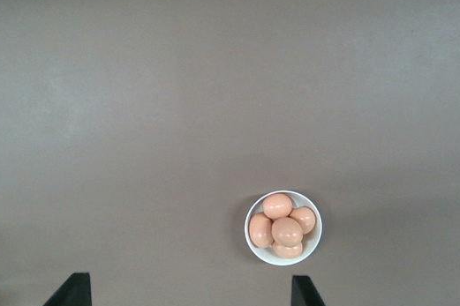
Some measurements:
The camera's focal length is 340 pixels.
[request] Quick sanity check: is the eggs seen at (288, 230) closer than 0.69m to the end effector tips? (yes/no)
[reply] yes
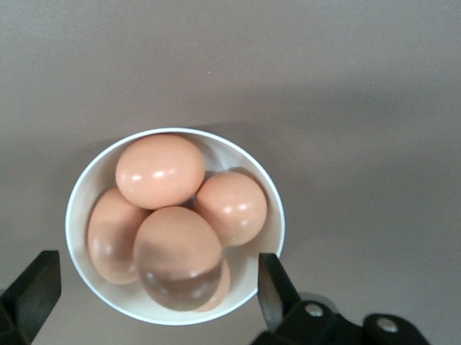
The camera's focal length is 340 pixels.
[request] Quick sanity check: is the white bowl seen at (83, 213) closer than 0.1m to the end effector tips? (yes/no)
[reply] yes
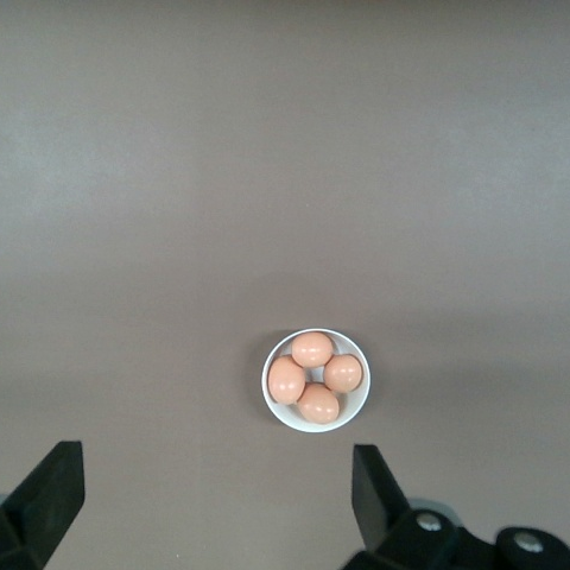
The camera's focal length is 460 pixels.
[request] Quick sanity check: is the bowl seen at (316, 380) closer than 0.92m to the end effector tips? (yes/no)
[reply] yes
